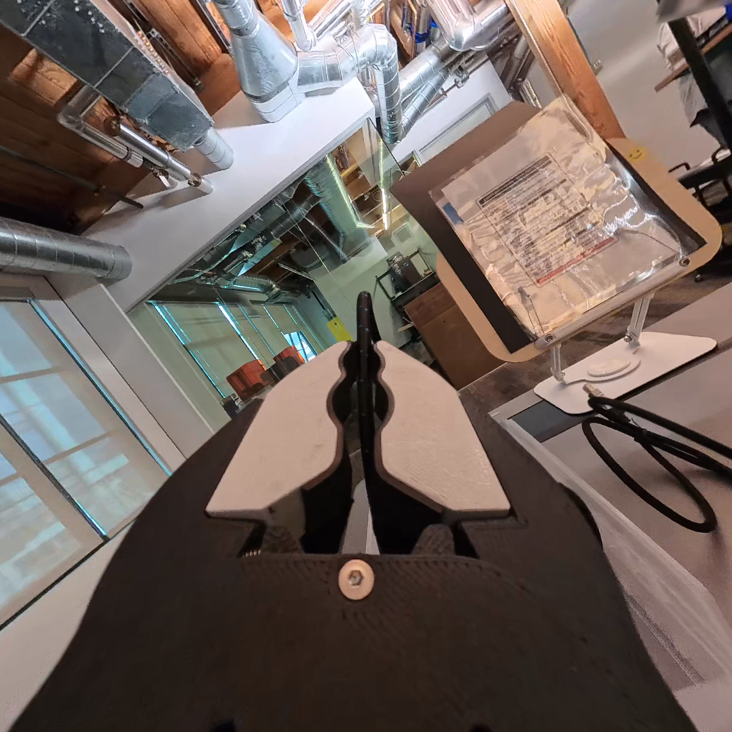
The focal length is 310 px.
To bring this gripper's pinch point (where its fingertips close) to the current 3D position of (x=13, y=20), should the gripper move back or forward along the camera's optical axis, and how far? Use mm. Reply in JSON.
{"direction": "forward", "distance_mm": 1044}

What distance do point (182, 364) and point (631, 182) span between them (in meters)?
3.669

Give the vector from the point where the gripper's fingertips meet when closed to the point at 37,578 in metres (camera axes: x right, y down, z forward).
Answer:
(-1.942, 1.262, 1.670)

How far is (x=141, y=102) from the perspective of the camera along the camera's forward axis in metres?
1.734

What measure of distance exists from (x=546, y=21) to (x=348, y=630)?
3.634 meters

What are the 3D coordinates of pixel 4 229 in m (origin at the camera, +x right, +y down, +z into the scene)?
(-2.282, -0.863, 1.940)

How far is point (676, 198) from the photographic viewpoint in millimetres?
436

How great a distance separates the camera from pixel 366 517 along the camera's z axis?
56.9 cm

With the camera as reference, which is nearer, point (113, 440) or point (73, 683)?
point (73, 683)

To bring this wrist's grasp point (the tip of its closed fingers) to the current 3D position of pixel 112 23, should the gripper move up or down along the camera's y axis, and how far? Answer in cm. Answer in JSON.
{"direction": "up", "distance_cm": 152.8}

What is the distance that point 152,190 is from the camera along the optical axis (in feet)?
8.927

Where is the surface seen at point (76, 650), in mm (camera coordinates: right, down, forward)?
(-43, 43, 46)

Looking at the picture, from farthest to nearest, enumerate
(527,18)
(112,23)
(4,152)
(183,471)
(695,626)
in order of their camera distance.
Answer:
1. (527,18)
2. (4,152)
3. (112,23)
4. (695,626)
5. (183,471)

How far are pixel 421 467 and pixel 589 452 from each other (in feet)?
1.466

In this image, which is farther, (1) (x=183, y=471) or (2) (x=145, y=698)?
(1) (x=183, y=471)

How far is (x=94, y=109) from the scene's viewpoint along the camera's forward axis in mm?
1959

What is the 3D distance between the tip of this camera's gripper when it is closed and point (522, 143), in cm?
55.2

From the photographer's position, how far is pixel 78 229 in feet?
9.380

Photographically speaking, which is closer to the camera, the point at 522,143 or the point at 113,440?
the point at 522,143

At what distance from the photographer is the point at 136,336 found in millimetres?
2867

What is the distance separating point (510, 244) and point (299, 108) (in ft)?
9.408

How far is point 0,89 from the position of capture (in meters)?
1.892

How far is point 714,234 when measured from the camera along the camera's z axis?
419mm

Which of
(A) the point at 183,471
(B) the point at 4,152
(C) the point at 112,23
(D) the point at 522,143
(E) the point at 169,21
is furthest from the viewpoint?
(E) the point at 169,21

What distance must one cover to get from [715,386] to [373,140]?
3.241 metres

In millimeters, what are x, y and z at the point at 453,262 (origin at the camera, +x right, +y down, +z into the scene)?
(147, -172, 513)

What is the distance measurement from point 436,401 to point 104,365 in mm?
3695
